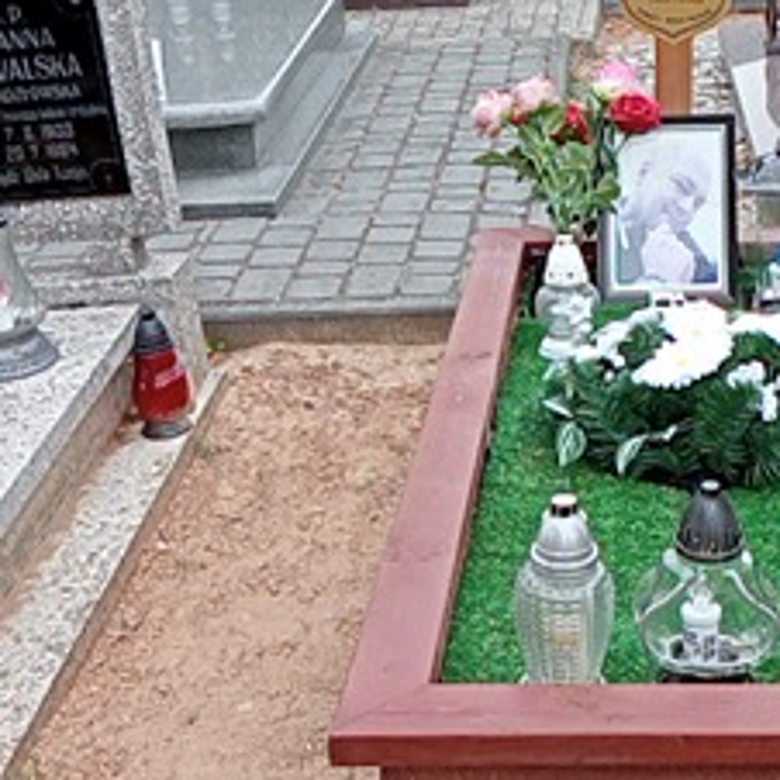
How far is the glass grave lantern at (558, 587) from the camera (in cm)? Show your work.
Edge pixels: (565, 492), (565, 684)
Actual size ~ 21.8 cm
Apparent size = 684 - 492 = 192 px
Focal length ~ 1790 px
Depth = focal length * actual size / apparent size = 1790 * 21.8 / 192 = 203.2 cm
